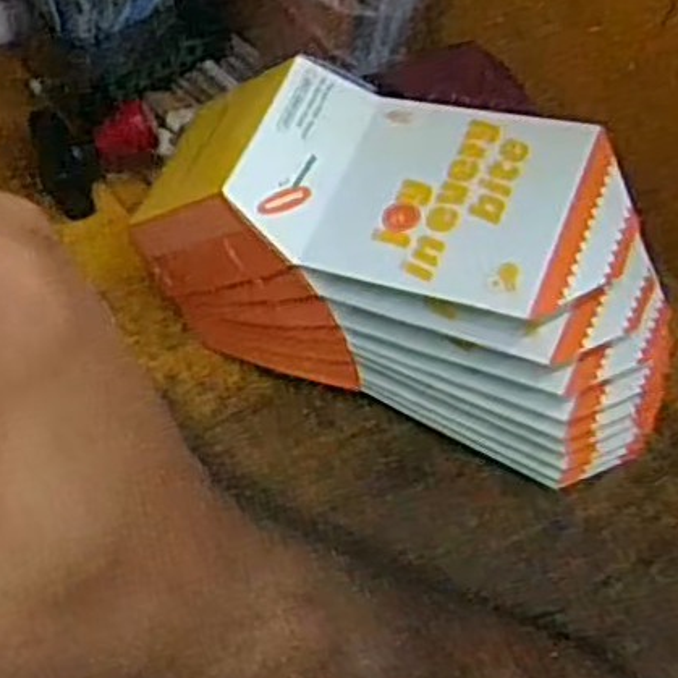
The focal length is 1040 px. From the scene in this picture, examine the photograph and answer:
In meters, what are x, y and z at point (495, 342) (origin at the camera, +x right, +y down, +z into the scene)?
(0.066, 0.001, 0.469)

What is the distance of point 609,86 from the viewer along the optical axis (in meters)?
0.607

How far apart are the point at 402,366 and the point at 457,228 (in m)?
0.079

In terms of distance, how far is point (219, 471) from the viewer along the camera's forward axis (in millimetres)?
562

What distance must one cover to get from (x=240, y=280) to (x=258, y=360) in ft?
0.222

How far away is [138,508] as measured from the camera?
0.180m

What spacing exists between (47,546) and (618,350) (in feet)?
1.225

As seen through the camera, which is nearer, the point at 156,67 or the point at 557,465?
the point at 557,465

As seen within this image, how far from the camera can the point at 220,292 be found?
0.537 m

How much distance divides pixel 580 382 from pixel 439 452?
0.311ft

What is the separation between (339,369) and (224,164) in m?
0.123

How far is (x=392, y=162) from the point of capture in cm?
51.0

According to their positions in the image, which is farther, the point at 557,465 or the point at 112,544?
the point at 557,465

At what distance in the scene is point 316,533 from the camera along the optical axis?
56.2 cm

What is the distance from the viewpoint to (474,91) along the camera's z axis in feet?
2.189

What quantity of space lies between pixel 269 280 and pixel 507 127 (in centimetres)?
13.3

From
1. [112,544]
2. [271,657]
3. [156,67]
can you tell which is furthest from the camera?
[156,67]

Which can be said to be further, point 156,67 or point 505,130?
point 156,67

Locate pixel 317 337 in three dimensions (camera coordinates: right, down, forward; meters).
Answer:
(-0.012, -0.001, 0.536)

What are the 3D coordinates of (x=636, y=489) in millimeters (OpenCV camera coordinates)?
(148, 77, 563)

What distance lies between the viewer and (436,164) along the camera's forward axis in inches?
19.82

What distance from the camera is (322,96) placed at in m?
0.516

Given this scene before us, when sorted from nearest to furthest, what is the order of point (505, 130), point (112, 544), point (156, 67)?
point (112, 544), point (505, 130), point (156, 67)
